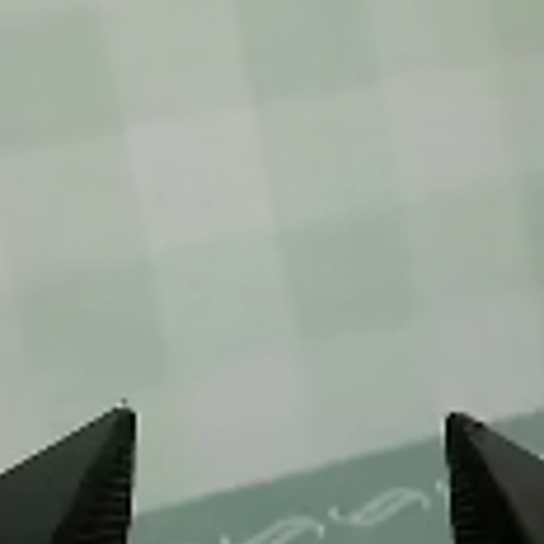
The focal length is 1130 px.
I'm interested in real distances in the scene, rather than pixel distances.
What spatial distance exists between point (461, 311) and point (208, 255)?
81 mm

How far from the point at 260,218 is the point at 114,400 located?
69mm

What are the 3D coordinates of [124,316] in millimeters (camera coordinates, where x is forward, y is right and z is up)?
(331, -43, -13)

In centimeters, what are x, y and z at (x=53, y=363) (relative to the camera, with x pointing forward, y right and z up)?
(32.8, -6.3, -2.6)

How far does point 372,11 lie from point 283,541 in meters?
0.163

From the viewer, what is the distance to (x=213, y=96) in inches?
13.04

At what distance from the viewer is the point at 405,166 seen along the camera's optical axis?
13.50 inches

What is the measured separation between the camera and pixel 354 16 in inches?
13.27

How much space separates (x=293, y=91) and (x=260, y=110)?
1.1 cm

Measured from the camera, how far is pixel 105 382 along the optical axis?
13.03 inches

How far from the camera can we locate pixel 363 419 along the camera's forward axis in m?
0.345

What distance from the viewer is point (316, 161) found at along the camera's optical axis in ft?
1.109

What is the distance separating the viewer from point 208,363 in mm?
336

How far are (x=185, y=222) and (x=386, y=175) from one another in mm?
63

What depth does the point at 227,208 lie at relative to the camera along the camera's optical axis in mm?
334

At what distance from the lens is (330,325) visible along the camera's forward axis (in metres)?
0.342

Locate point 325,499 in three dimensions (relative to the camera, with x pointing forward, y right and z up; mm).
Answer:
(345, 17, -70)

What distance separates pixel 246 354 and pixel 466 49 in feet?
0.377
